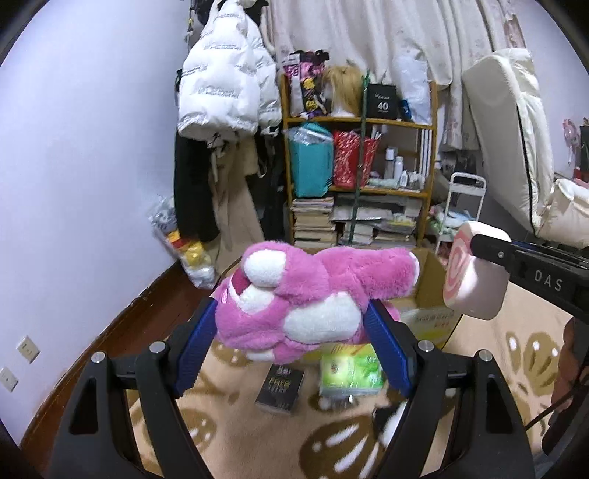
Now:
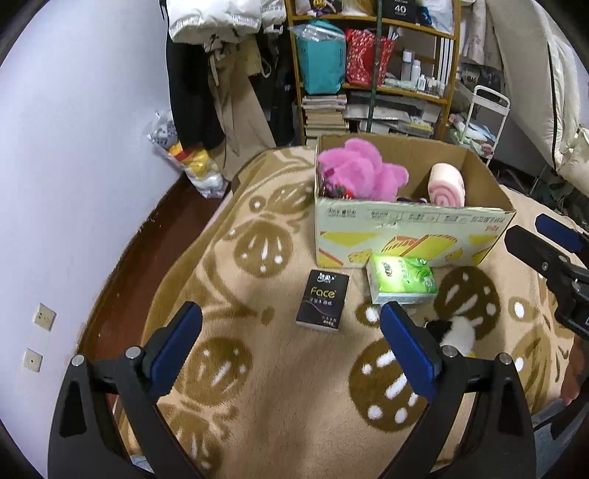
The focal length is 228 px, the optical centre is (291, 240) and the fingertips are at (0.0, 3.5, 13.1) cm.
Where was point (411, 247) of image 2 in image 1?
[362, 346]
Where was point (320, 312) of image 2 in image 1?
[275, 398]
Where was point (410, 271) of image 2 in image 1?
[356, 369]
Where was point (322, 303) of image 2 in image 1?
[278, 391]
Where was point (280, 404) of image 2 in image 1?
[237, 467]
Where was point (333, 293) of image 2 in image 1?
[288, 384]
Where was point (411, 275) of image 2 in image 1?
[357, 372]
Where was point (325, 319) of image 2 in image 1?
[280, 404]
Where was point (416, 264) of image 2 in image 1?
[364, 362]
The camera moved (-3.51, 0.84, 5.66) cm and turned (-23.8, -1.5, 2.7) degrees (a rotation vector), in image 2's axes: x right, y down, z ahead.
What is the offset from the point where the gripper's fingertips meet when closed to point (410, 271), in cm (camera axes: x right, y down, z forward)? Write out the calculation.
In image 1: (356, 369)
Lens distortion: large, but it has little effect on this depth
Corrected for the turn = (356, 369) rotated by (23.8, 1.5, -2.7) degrees = (357, 260)
Disparity in x = 357 − 410 = -53 px
Pixels from centre = 357 − 291 = 66 px
Depth = (focal length × move right − pixels from centre × move ahead) / disparity = (228 × (-3.51) − 66 × 5.66) / (-53) = (-800.28 − 373.56) / (-53) = -1173.84 / (-53) = 22.1 cm
Right of the camera ≈ 12.9 cm
Down from the camera ≈ 3.4 cm
From the fingertips = (right, down, depth) − fingertips = (12.9, 3.4, 22.1) − (0.0, 3.5, 13.1) = (12.9, -0.1, 9.0) cm
Would the fingertips close on that exact spot? no
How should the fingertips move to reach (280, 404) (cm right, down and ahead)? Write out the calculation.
In image 1: (237, 467)
Lens distortion: too large to triangulate
Depth by eye ≈ 19.0 cm
Right of the camera ≈ -1.1 cm
Down from the camera ≈ 16.9 cm
From the fingertips = (right, down, depth) − fingertips = (-1.1, 16.9, 19.0) − (0.0, 3.5, 13.1) = (-1.1, 13.4, 5.9) cm
Would the fingertips close on that exact spot? no
